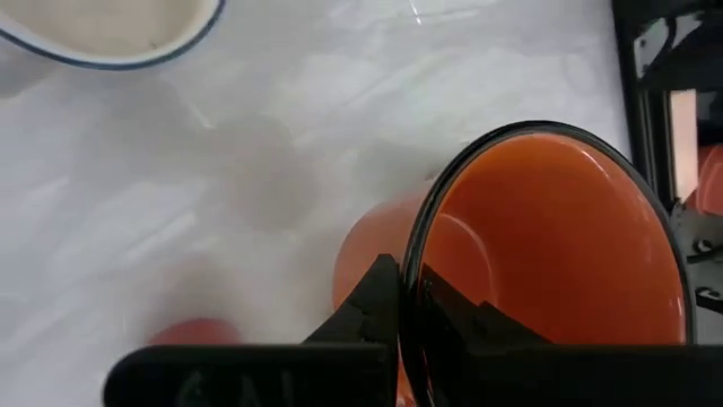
Measured from the camera, the spot at column 581, row 181 is 13.1 centimeters away.
In the depth comparison of the spot at column 404, row 175 and the spot at column 600, row 79, the closer one is the spot at column 404, row 175.
The spot at column 617, row 173 is at a depth of 12.3 centimeters.
The spot at column 290, row 74 has a depth from the camera of 25.6 centimeters.
The distance from the spot at column 661, row 129 to the spot at column 290, row 74 is 53.1 centimeters.
In terms of distance to the camera, between the spot at column 661, row 129 and the spot at column 505, row 131 the larger belongs to the spot at column 661, row 129.
